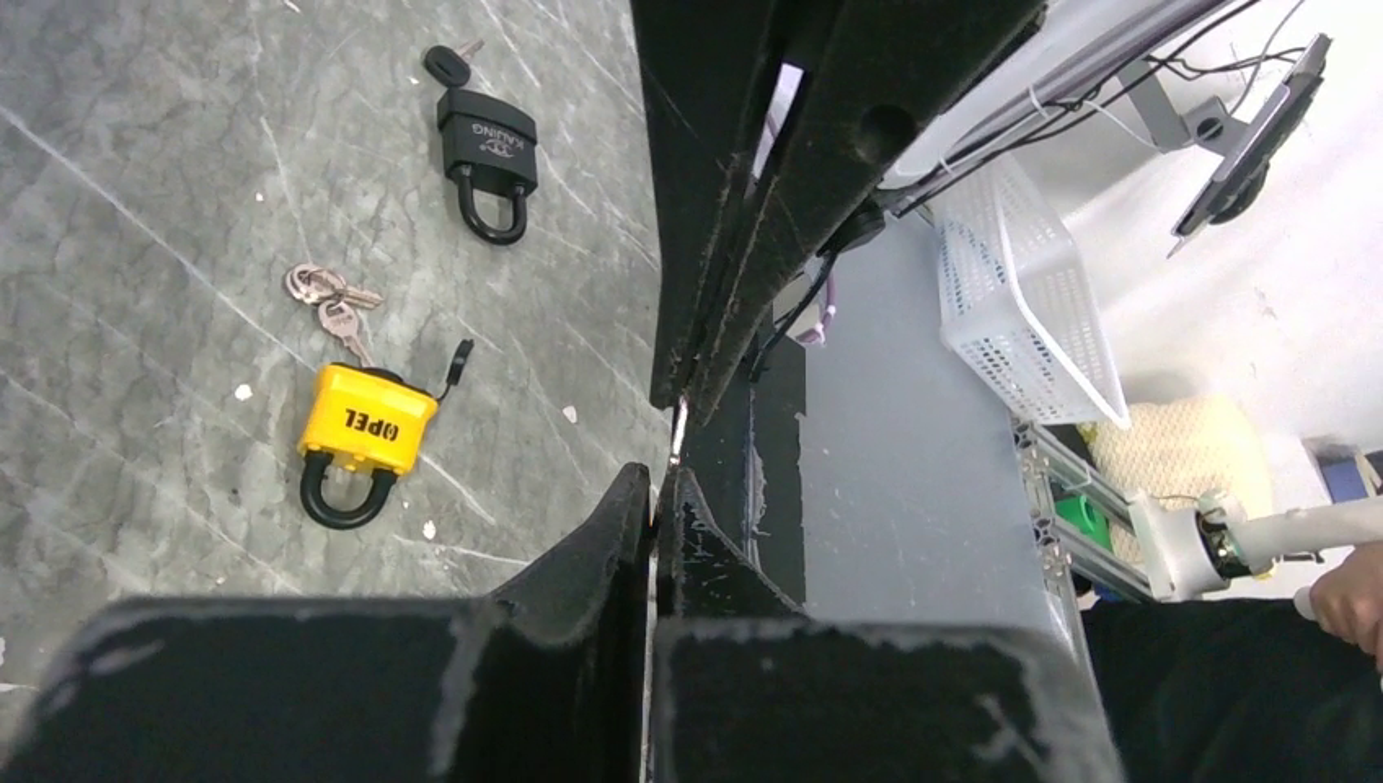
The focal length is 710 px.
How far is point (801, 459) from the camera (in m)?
0.521
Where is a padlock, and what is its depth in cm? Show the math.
Pixel: (486, 129)
Endpoints: (444, 166), (535, 166)
Apparent size = 535 − 444 = 91 px
Real size ≈ 5.2 cm
Distance from the camera = focal length × real size / apparent size = 710 × 5.2 / 91 = 40.6 cm
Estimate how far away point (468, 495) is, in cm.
33.7
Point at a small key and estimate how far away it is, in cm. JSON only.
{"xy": [338, 317], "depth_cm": 32.4}
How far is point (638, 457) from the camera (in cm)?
41.9
